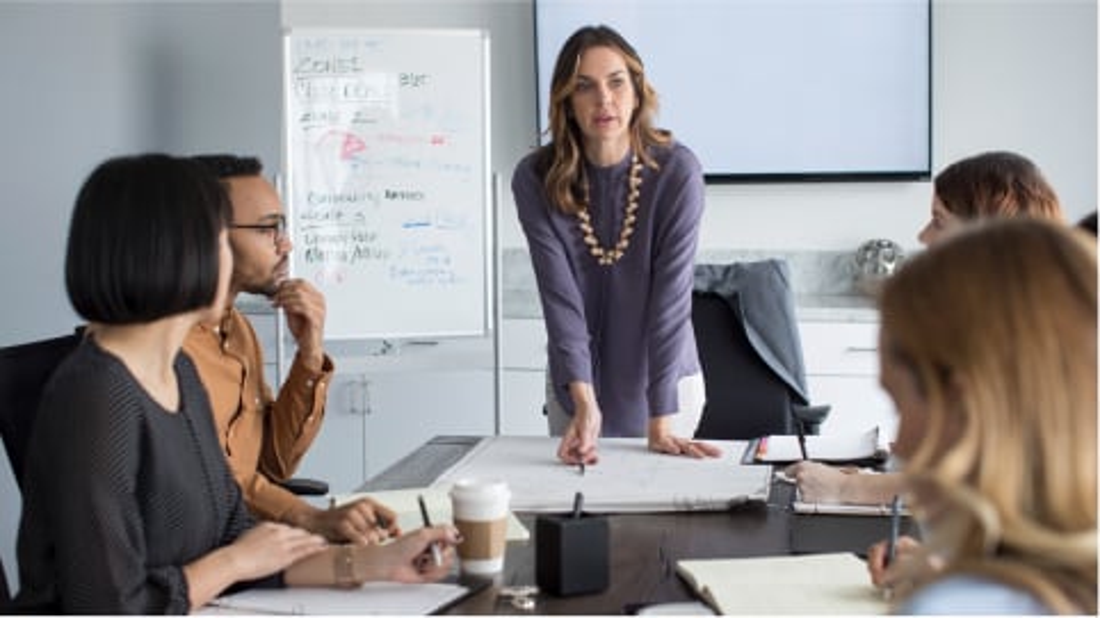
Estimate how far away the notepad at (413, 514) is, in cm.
179.0
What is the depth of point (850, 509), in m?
1.810
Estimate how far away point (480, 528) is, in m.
1.492
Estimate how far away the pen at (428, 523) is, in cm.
145.6
